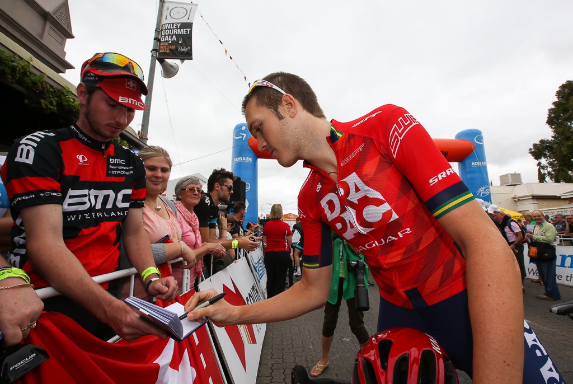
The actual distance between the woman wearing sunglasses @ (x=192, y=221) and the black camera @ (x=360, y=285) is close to 1.194 metres.
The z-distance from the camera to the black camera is 1.849 metres.
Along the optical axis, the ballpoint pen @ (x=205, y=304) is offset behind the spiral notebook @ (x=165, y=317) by 0.158 metres.
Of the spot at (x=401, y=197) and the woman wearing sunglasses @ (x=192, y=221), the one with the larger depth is the woman wearing sunglasses @ (x=192, y=221).
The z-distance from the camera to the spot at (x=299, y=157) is 0.999 metres.
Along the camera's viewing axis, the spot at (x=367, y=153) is 0.824 metres out.
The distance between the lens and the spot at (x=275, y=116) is 1.000 metres.
